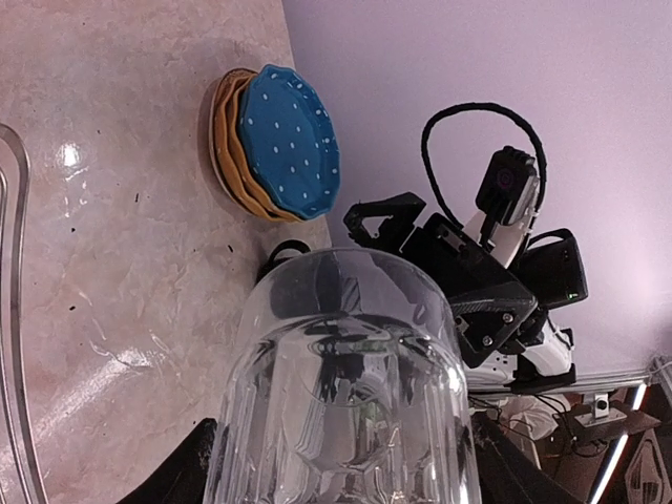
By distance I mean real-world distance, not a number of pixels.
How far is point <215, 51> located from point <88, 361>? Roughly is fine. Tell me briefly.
~38 cm
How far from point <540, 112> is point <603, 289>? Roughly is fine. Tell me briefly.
roughly 38 cm
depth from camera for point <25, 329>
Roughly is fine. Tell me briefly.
Around 19 cm.
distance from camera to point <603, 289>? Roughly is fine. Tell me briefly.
Depth: 62 cm.
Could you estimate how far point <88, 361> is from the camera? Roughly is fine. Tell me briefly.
Somewhere near 24 cm.
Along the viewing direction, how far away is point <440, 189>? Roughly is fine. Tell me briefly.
Approximately 67 cm.
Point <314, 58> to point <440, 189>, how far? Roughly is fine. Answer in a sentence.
They're about 35 cm apart.
